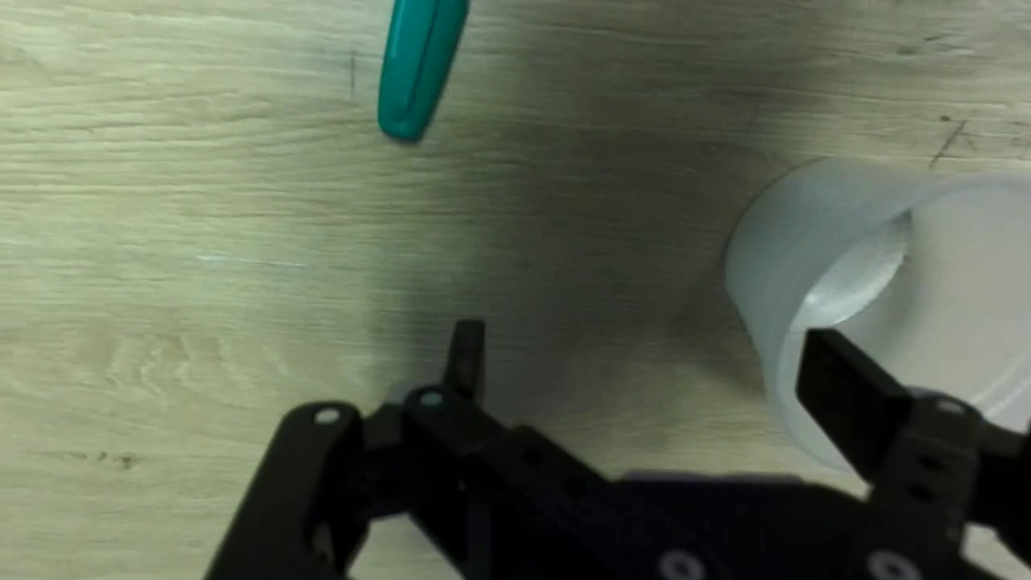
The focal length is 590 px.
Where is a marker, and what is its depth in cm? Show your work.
Position in the image: (420, 68)
Edge pixels: (383, 61), (448, 74)
Size in the image = √((448 − 383)² + (74 − 61)²) = 66 px
Physical size ≈ 2.2 cm
Depth = focal length × physical size ÷ size in the image = 590 × 2.2 ÷ 66 = 19.7 cm
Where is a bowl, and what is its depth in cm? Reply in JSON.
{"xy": [785, 258], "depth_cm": 19.8}
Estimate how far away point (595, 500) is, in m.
0.082
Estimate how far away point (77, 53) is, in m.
0.198
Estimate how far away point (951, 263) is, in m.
0.246
